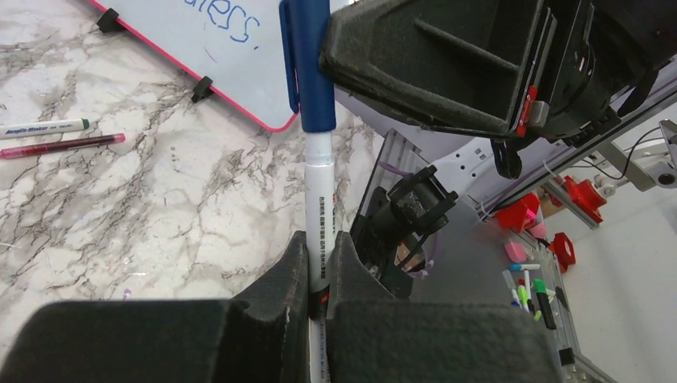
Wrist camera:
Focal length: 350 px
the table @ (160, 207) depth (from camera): 397 millimeters.
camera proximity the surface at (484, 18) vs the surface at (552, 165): The surface at (484, 18).
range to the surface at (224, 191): 461 millimeters.
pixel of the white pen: (318, 191)
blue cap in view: Yes.
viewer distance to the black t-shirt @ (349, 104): Black t-shirt not found.
